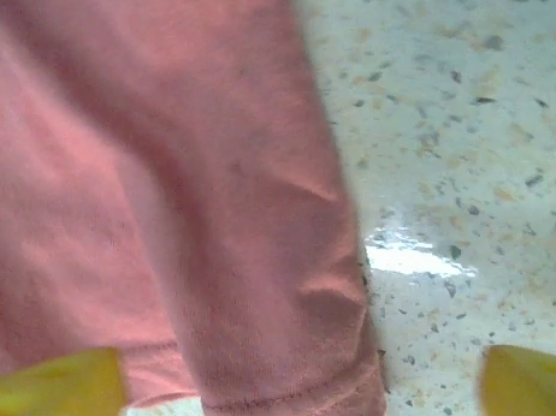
Of the two, the surface at <6, 114> and the surface at <77, 37>, which one is farther back?
The surface at <6, 114>
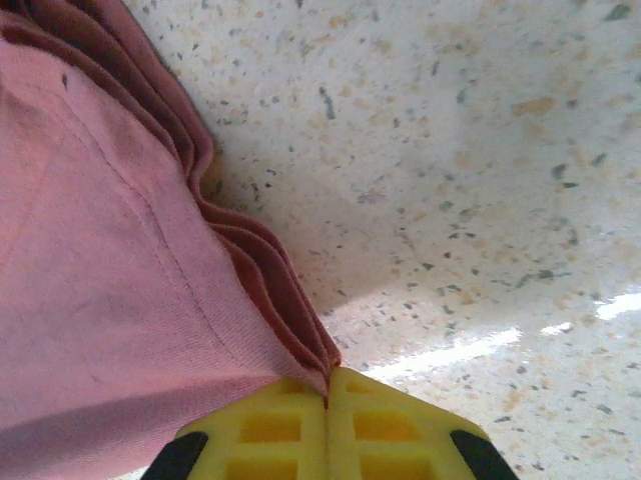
Of the two, the surface at <76, 335> and the surface at <239, 314>, which one is farther back?
The surface at <76, 335>
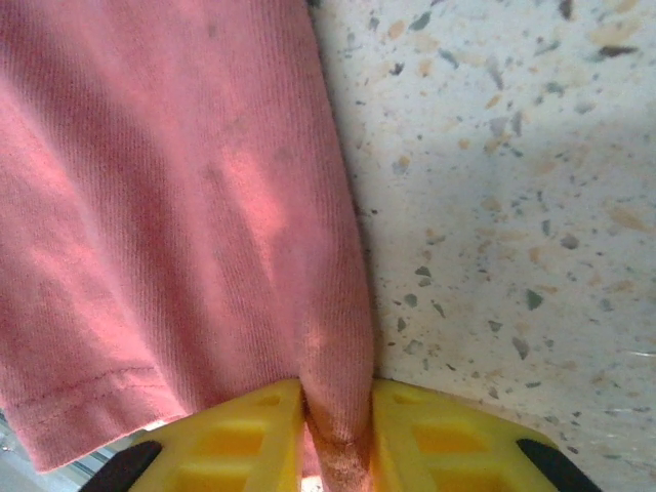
Of the two, the surface at <222, 306> and the surface at <398, 114>, which one is farther back?
The surface at <222, 306>
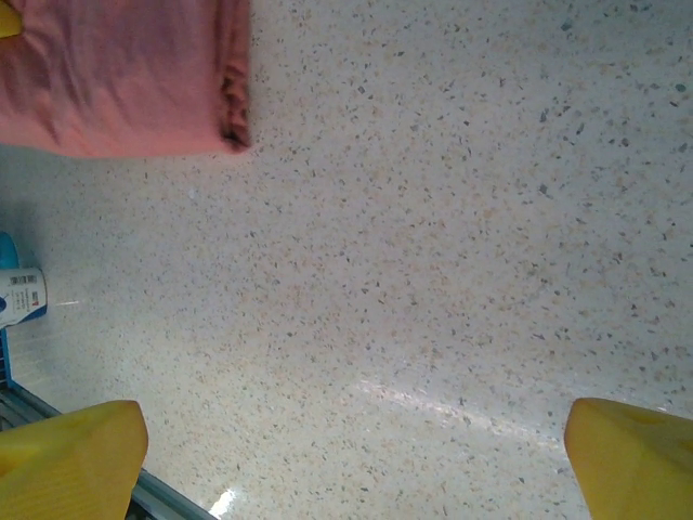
Of the two, the surface at <489, 95> and the surface at <130, 72>, which one is farther back?
The surface at <130, 72>
